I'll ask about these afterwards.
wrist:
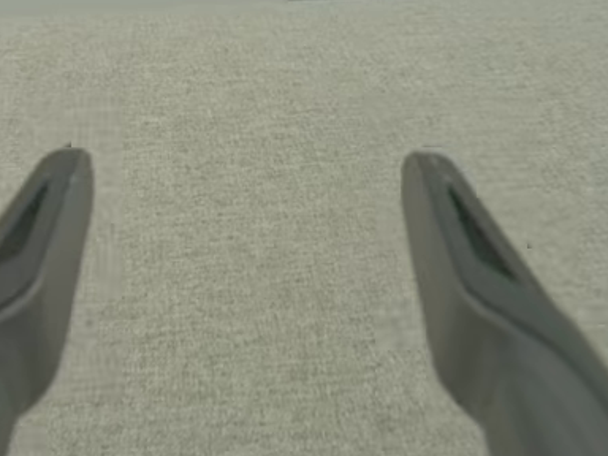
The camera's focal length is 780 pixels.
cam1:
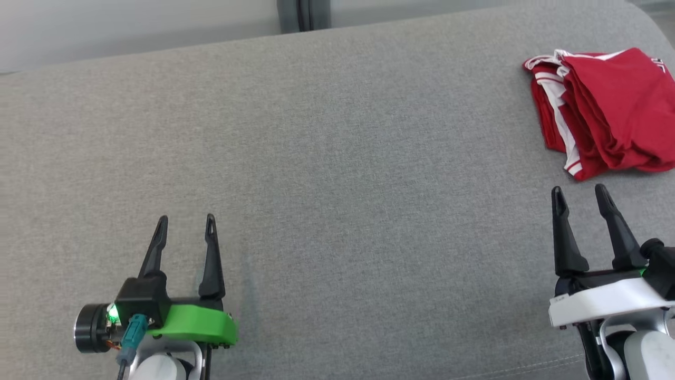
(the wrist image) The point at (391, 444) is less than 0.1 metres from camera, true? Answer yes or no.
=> no
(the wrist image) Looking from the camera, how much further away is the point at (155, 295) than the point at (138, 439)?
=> around 0.032 metres
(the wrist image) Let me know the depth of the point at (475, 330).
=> around 0.087 metres
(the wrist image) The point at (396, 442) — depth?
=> around 0.199 metres
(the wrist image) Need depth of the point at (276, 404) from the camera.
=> around 0.203 metres
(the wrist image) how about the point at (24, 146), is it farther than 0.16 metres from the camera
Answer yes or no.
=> yes
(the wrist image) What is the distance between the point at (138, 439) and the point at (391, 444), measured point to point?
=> around 0.062 metres
